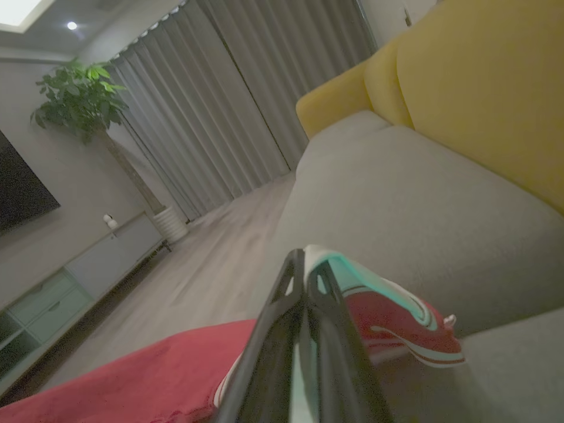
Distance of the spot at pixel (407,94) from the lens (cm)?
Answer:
117.6 cm
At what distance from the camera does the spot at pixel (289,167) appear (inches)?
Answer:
147.5 in
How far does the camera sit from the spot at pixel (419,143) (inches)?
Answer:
34.5 in
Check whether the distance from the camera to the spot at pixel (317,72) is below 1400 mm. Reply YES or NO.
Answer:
NO
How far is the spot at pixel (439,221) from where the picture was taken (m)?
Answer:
0.459 m
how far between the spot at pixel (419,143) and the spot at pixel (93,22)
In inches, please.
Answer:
150.9 in
